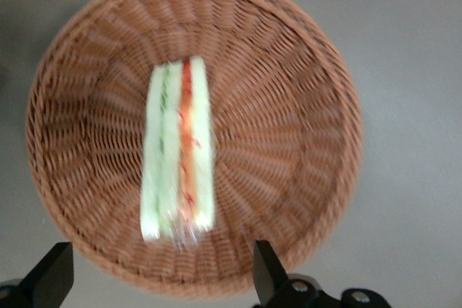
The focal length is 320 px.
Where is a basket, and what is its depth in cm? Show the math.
Pixel: (284, 106)
Endpoints: (46, 206), (340, 59)
Apparent span = √((340 − 46)² + (206 − 59)²) = 329 px
Real span ≈ 29.1 cm
Distance = focal length × real span / apparent span = 320 × 29.1 / 329 = 28.3 cm
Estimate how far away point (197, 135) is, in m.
0.237
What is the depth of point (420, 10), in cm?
29.6
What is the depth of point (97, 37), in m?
0.274
